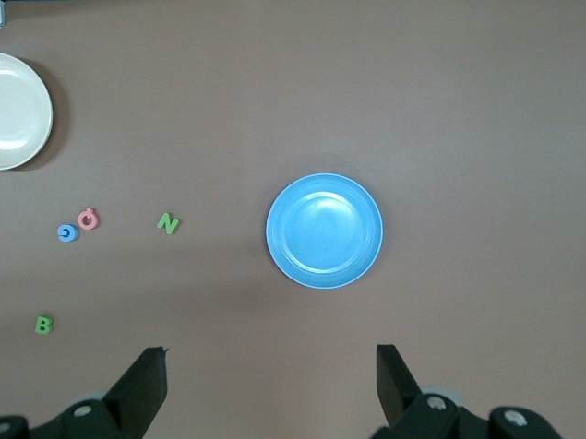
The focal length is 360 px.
Input: The blue plate @ [323, 231]: less than 1100 millimetres from camera?
Output: Yes.
Input: Please determine how far apart the surface at [284, 20] and the surface at [256, 314] are.
Output: Approximately 514 millimetres.
Input: What distance separates the surface at [284, 20] from the camera?
Output: Approximately 605 millimetres.
Input: Camera distance of the surface at [83, 409]?
Output: Approximately 102 millimetres.
Input: Please estimate how far the surface at [127, 171] lies from the blue plate @ [323, 231].
Output: Approximately 364 millimetres.
Input: Is the surface at [312, 378] less than 850 millimetres away from where the picture was taken?
Output: Yes.
Input: Work out how far the surface at [230, 90] is from the camera's viewpoint.
Output: Approximately 618 millimetres.
Input: Depth of the surface at [127, 171] from the viewer?
Output: Approximately 635 millimetres.
